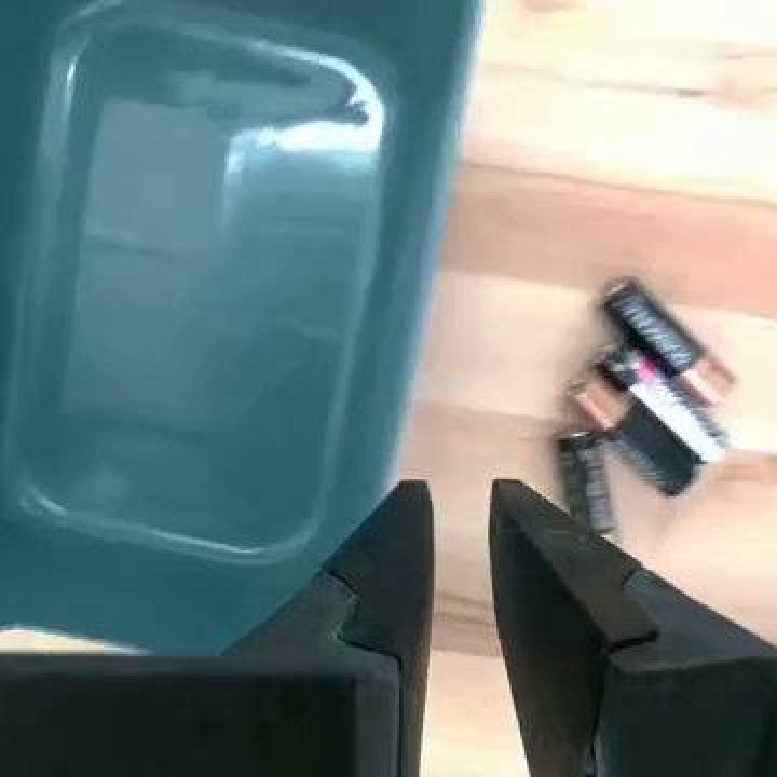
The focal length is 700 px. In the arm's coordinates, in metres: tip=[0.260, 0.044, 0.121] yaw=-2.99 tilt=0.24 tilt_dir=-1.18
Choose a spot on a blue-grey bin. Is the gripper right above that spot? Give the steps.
Blue-grey bin: pixel (208, 324)
Spot straight below the gripper: (439, 403)
Gap right in the image ≈ -0.075 m
Gap up in the image ≈ 0.027 m
Image right, in the arm's axes = (cos(yaw), sin(yaw)) = (cos(-2.99), sin(-2.99)) = (-0.989, -0.151)
Image up, in the arm's axes = (-sin(yaw), cos(yaw)) = (0.151, -0.989)
Move = gap right × image right + gap up × image up = -0.075 × (-0.989, -0.151) + 0.027 × (0.151, -0.989) = (0.078, -0.015) m
Goal = tip + move = (0.260, 0.044) + (0.078, -0.015) = (0.338, 0.029) m
Length of the move = √(0.078² + (-0.015)²) = 0.079 m
Lined up (within 0.02 m)? 0.079 ≥ 0.02, so no
